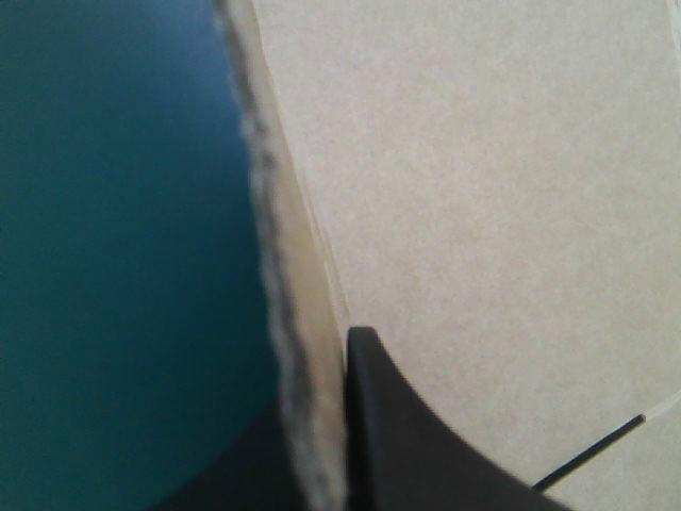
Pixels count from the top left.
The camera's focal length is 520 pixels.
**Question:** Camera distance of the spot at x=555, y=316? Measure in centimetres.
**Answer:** Maybe 22.1 cm.

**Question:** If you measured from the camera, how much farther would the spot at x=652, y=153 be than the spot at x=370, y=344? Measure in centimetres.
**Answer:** 10.9 cm, approximately.

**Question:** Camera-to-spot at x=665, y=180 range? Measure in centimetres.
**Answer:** 21.7 cm, roughly.

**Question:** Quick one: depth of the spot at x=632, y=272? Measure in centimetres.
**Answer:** Roughly 22.0 cm.

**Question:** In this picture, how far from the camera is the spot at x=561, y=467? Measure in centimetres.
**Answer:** Around 22.9 cm.

